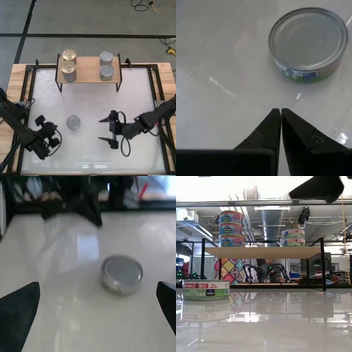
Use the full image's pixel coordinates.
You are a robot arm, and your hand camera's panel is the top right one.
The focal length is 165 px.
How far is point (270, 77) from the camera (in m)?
0.219
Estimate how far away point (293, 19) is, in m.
0.195
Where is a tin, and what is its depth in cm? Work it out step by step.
Pixel: (308, 43)
Endpoints: (292, 79), (320, 8)
Size in the image = sqrt((320 - 292)^2 + (79 - 8)^2) = 76 px
Actual size: about 8.9 cm
Distance = focal length * actual size / size in the image = 165 * 8.9 / 76 = 19.3 cm
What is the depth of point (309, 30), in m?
0.186
